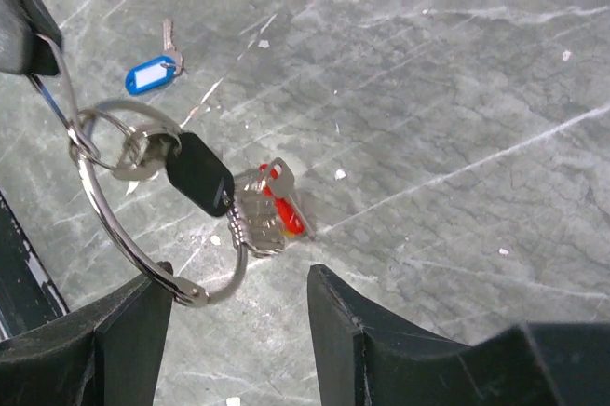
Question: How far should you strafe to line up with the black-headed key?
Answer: left by 0.6 inches

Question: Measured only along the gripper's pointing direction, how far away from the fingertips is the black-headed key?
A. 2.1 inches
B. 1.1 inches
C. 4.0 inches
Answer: B.

